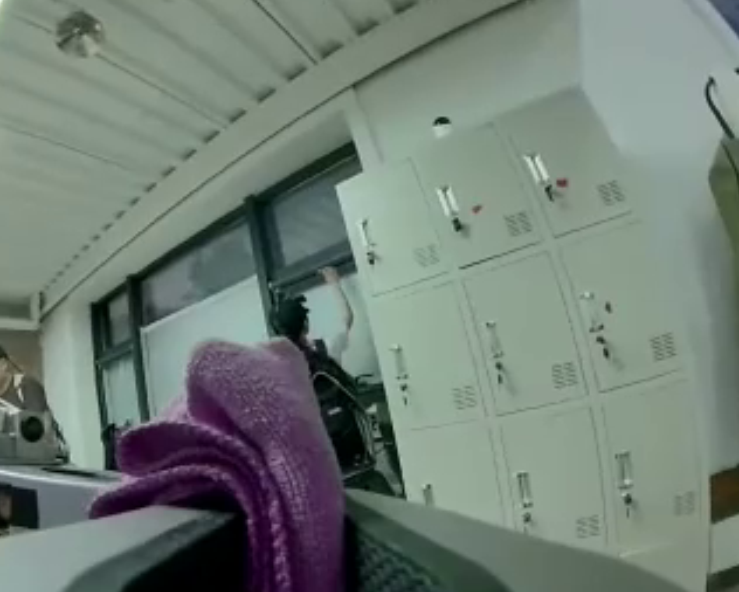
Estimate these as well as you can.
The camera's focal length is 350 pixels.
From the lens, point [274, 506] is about 7.4cm away.
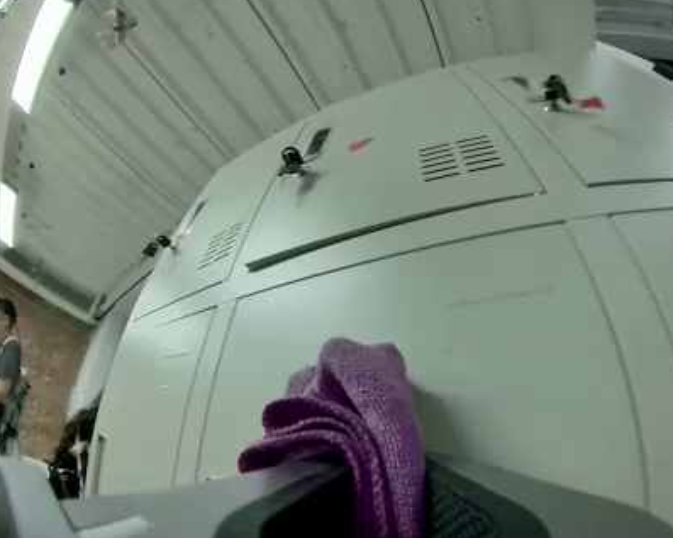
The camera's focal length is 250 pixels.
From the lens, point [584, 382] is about 7.1cm away.
